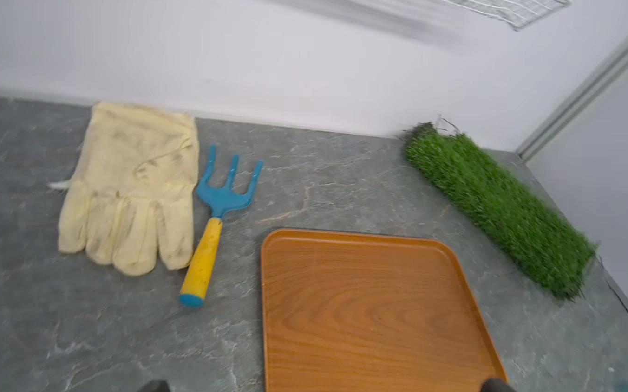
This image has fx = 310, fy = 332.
Could you estimate how far the spot at pixel (389,145) is from the camera? Answer: approx. 63.5 centimeters
Could you estimate how far the yellow handle seen at (215,225) is from the camera? Answer: approx. 37.4 centimeters
Could you estimate how far the cream work glove seen at (128,189) is from the camera? Answer: approx. 37.9 centimeters
Could you estimate how far the spot at pixel (465,373) is from the camera? Answer: approx. 37.0 centimeters
Could you estimate how far the spot at pixel (435,31) is from the camera? Answer: approx. 54.7 centimeters
Could you estimate how far the spot at pixel (565,112) is from the camera? Answer: approx. 74.9 centimeters
Would you say the spot at pixel (473,283) sits under 80 centimeters away from the camera? Return a boolean. Answer: true
In this image, is the spot at pixel (569,333) over 90 centimeters away from the camera? Return a boolean. Answer: false
